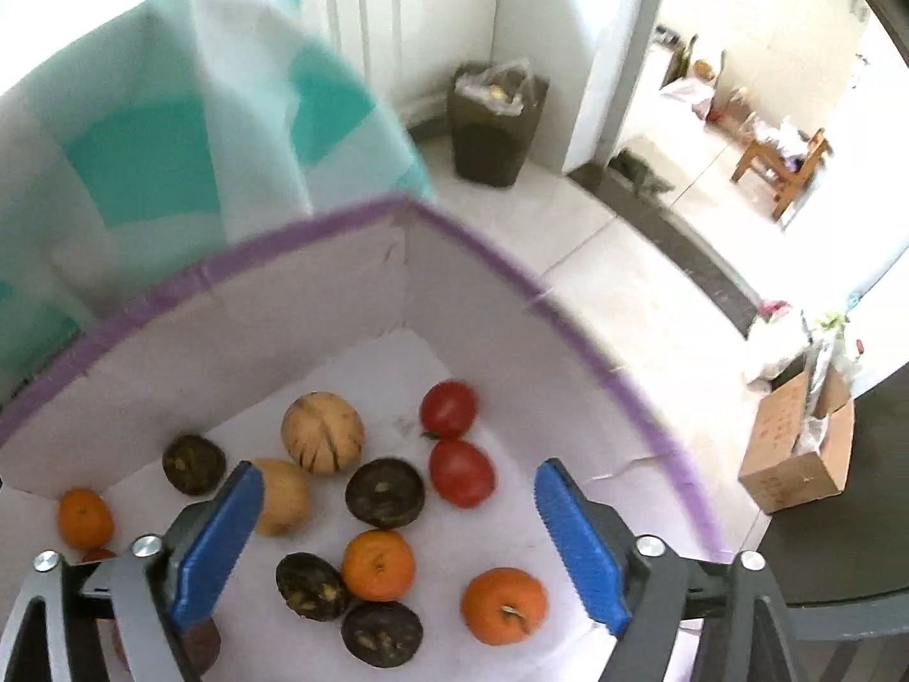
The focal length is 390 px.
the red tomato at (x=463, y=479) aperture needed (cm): 3.2
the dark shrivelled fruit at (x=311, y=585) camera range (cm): 17.6
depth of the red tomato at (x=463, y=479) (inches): 7.8
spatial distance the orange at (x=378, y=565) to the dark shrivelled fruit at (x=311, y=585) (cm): 3.8
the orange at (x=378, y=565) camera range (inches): 6.9
